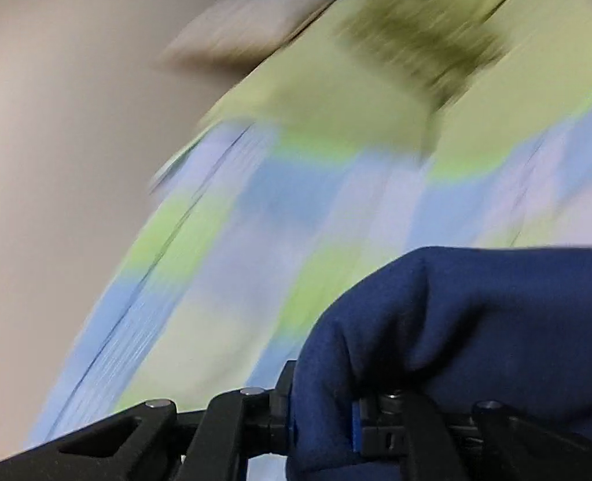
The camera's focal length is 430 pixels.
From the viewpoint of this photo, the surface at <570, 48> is 26.5 inches away.
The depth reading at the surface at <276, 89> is 35.6 inches.
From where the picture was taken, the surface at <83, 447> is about 2.9 inches away.
